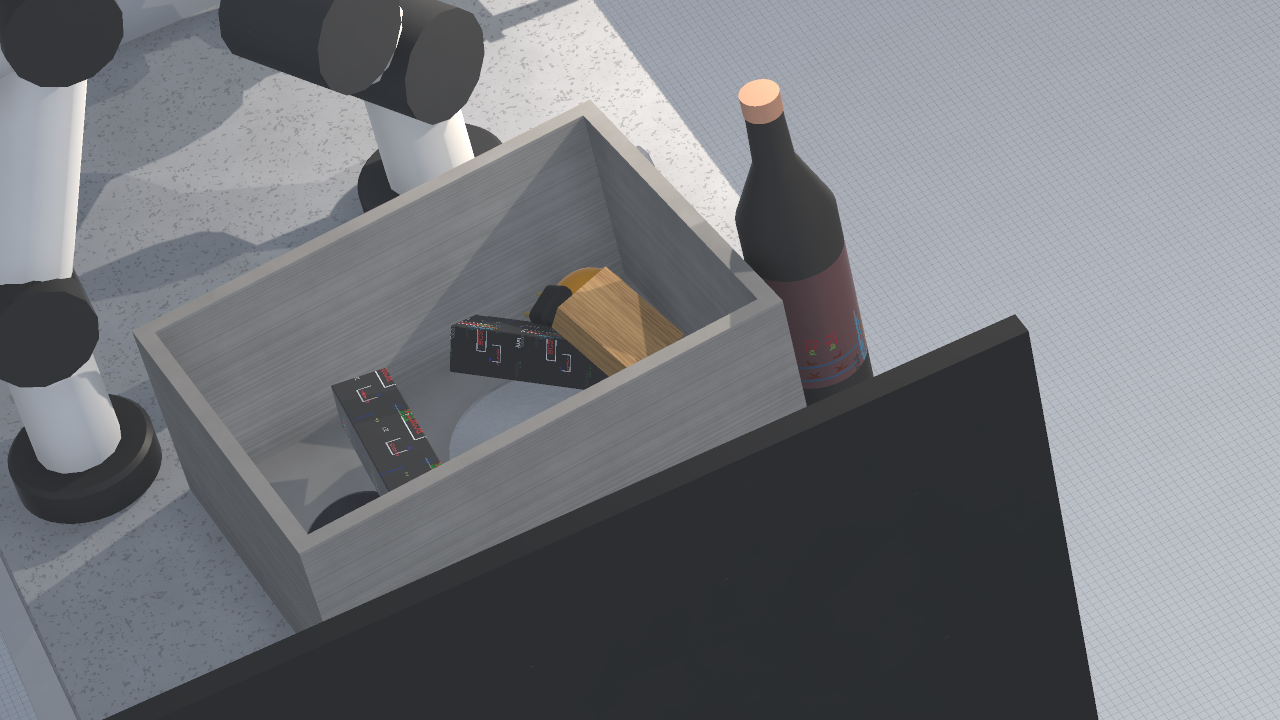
estimated depth of the charger at pixel <548, 304>: 3.38 m.
spatial distance the bottle at pixel <800, 250> to the surface at <865, 278>: 1.56 m.
camera range to the box at pixel <383, 430>: 3.28 m.
spatial distance the charger at pixel <548, 304> to the box at pixel <383, 430>: 0.18 m.
less depth (the bottle at pixel <800, 250> vs the surface at <865, 278>): The bottle at pixel <800, 250>.
distance from camera to the surface at <564, 213>: 3.46 m.
range to the surface at <559, 158>: 3.42 m.
